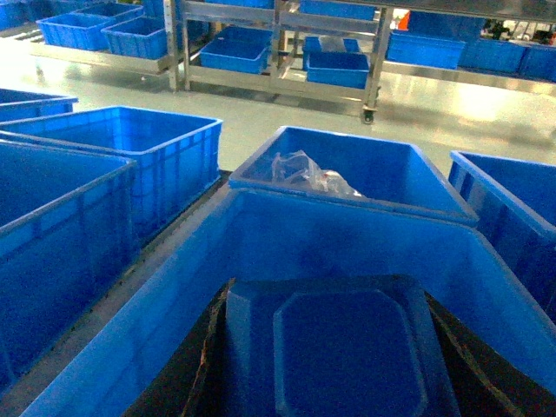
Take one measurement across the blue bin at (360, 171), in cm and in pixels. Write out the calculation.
Actual size: about 34.5 cm
Endpoints: (253, 154), (451, 186)
Size in pixels = sqrt((451 - 253)^2 + (186 - 154)^2) = 201 px
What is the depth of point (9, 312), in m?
0.33
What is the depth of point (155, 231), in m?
0.66
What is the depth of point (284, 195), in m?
0.47
